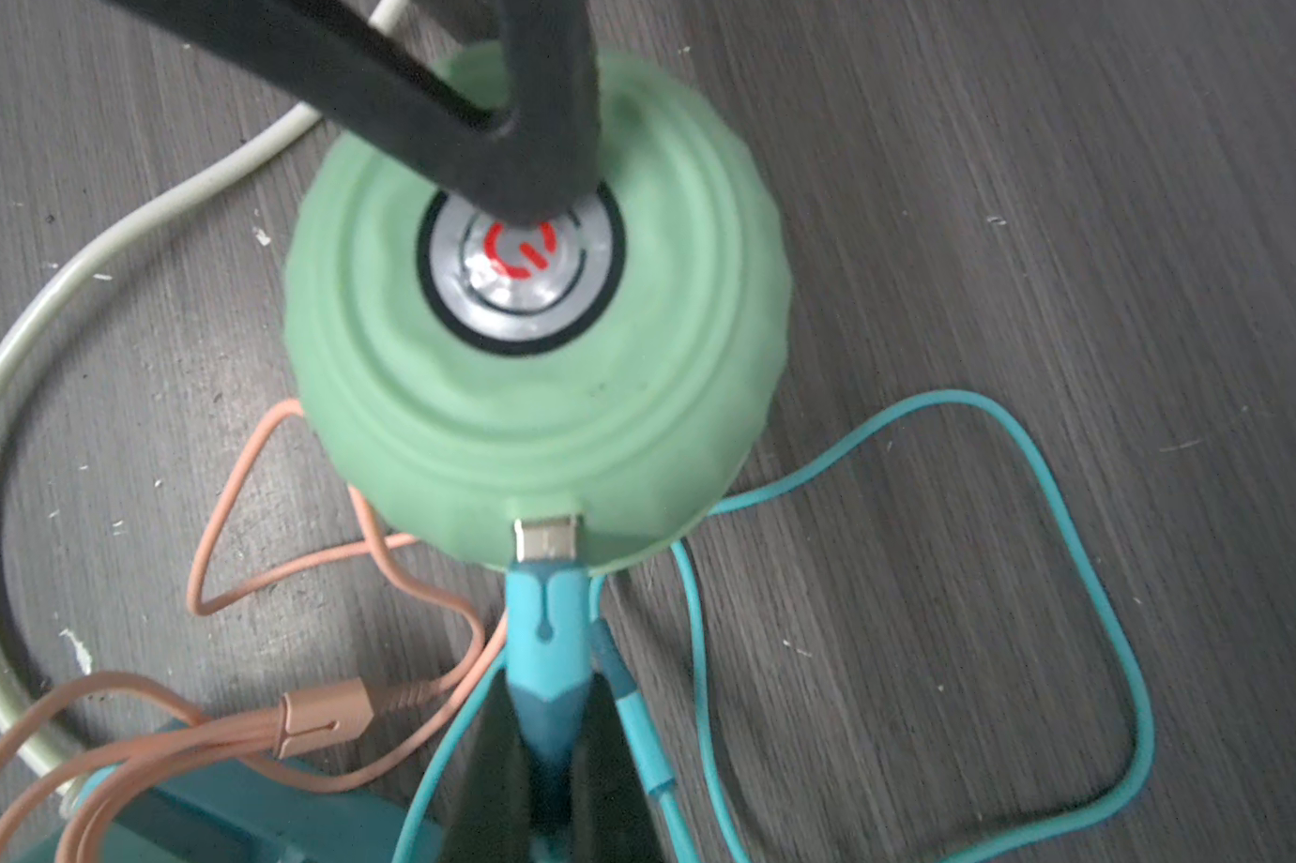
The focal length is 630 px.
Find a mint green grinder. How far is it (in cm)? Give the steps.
Pixel: (534, 373)
Opposite edges: (305, 408), (784, 255)
Size in pixels = √((784 − 305)² + (408 − 255)²) = 503 px
Real size ≈ 7.1 cm
Depth = focal length × real size ÷ size in pixels = 630 × 7.1 ÷ 503 = 8.9 cm
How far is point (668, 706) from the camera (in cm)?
18.4
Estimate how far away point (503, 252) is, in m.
0.087
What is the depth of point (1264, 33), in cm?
20.1
